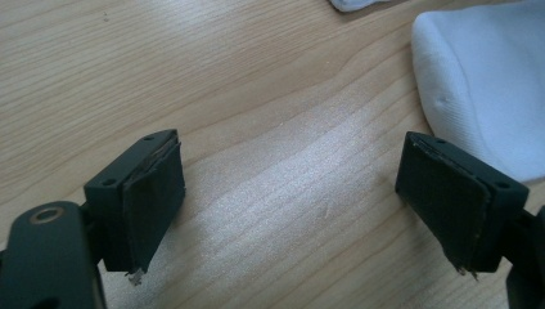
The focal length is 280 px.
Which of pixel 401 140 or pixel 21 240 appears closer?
pixel 21 240

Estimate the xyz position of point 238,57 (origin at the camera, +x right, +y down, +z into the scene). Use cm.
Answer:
(-1.6, -4.5, 13.0)

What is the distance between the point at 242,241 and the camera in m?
0.10

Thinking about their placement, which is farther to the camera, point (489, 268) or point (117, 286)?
point (117, 286)

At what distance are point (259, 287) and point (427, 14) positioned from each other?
0.13m

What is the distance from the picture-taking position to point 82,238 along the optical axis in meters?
0.06

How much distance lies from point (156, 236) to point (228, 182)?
0.03 m

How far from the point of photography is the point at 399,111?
4.70 inches

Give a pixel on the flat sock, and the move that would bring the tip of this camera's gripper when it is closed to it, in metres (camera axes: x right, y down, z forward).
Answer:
(482, 83), offset (0.080, -0.033, 0.007)

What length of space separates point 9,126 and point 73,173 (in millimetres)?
37

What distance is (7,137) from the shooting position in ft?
0.36

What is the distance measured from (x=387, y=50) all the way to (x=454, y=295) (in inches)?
4.13

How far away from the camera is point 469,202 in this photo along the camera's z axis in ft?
0.21

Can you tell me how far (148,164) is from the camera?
0.08m

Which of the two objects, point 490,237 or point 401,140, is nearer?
point 490,237

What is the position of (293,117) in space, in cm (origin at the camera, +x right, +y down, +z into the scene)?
(0.9, -1.5, 11.7)

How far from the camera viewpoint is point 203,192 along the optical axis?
104 mm

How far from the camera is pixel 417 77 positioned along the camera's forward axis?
120mm
